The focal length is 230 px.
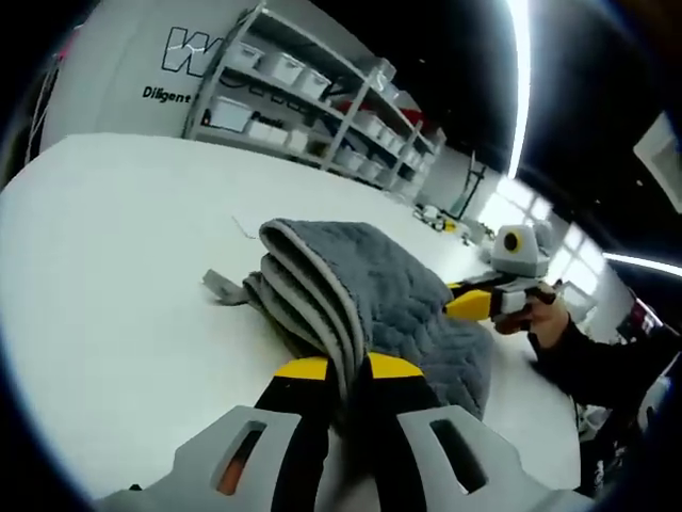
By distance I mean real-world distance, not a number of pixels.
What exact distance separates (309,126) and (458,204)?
2071 millimetres

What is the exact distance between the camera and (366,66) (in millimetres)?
2111

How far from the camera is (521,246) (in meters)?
0.215

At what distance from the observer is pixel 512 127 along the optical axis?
263.4 cm

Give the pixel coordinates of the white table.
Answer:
(107, 267)

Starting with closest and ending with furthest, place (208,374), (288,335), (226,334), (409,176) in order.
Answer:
(208,374), (226,334), (288,335), (409,176)

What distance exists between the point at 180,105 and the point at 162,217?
2.253 meters

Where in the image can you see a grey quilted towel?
[373, 288]

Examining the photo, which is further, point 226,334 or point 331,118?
point 331,118

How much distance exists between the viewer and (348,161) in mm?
2898

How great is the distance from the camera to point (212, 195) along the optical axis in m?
0.280

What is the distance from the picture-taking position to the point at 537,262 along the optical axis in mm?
195

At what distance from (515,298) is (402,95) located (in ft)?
14.932

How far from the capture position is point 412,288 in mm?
177

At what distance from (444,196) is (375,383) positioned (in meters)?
6.054

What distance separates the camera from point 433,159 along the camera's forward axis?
4.538m

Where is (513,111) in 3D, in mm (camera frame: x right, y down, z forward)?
(2570, -2191, 2192)

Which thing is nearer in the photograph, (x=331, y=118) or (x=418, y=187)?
(x=331, y=118)

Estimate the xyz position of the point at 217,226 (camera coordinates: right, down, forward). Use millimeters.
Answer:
(-141, -31, 222)
